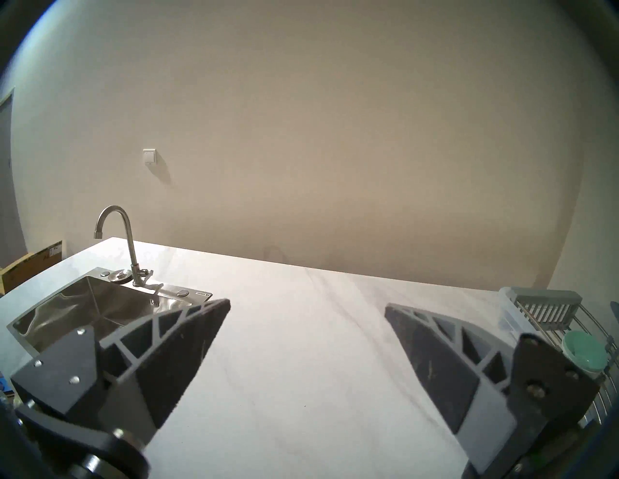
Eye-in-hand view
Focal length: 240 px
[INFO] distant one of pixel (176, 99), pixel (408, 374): pixel (176, 99)
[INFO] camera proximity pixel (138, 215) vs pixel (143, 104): pixel (143, 104)
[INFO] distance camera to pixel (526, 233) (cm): 102
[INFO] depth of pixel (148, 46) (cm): 94
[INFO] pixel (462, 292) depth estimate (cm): 84
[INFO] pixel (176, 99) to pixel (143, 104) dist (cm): 21
